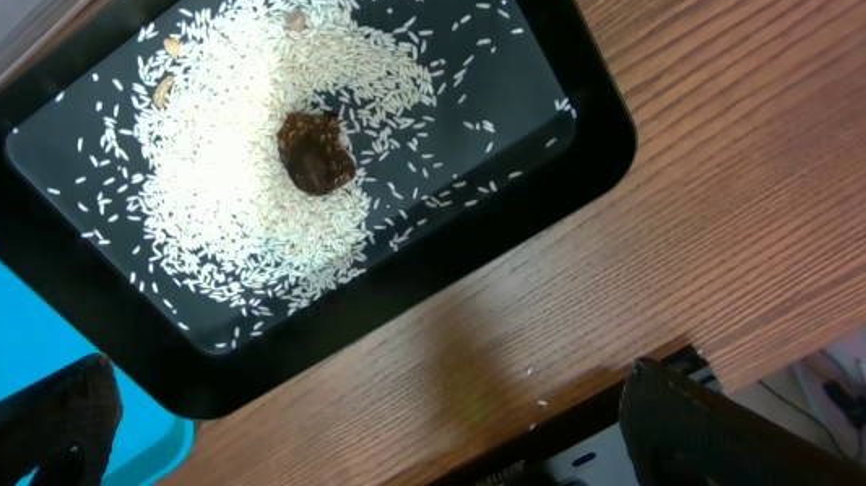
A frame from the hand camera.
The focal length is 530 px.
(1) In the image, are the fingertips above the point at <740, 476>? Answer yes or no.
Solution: yes
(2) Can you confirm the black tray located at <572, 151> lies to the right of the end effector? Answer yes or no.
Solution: yes
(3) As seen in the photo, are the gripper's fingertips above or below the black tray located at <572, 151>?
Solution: below
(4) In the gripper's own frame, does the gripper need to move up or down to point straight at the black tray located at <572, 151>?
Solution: down
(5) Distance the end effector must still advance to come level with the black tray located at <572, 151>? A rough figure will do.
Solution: 7in
